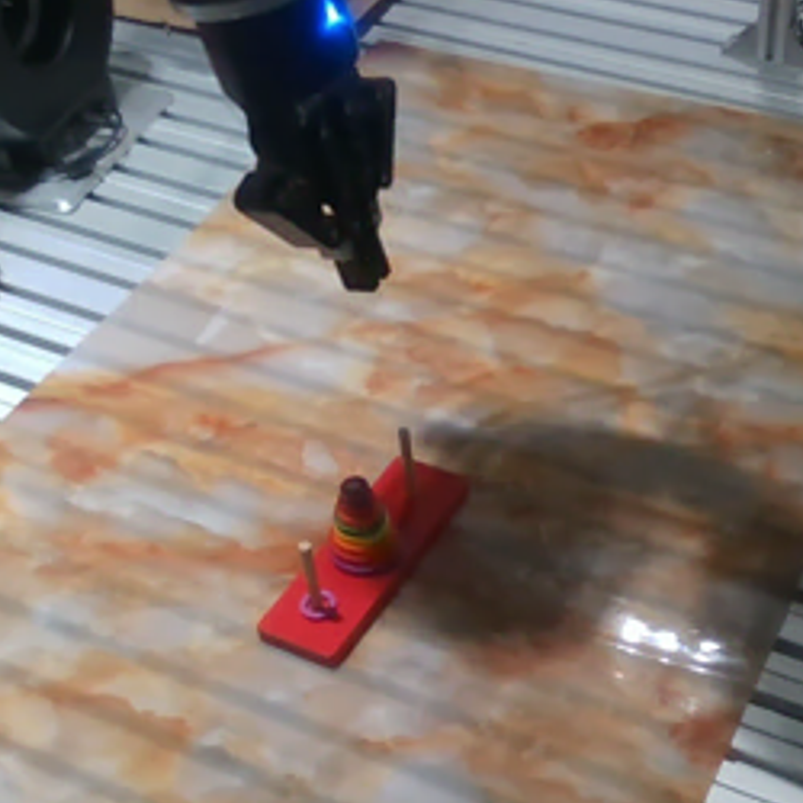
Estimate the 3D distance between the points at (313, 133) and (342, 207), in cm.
4.7
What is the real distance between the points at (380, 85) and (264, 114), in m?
0.095
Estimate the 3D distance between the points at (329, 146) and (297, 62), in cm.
5.3
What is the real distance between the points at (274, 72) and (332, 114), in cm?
5.7
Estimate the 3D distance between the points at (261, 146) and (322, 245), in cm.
6.0
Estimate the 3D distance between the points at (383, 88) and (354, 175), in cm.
5.2
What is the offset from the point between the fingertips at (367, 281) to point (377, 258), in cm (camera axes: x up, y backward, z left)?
1.2, 0.4, -0.6
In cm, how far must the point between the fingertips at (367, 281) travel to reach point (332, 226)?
5.4
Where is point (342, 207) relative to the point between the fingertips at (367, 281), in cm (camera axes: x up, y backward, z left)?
3.0, 5.2, 0.7
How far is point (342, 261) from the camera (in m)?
0.814
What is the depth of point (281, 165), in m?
0.757
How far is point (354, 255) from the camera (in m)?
0.817
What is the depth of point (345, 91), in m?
0.782
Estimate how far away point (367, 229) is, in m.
0.829
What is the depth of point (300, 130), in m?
0.755
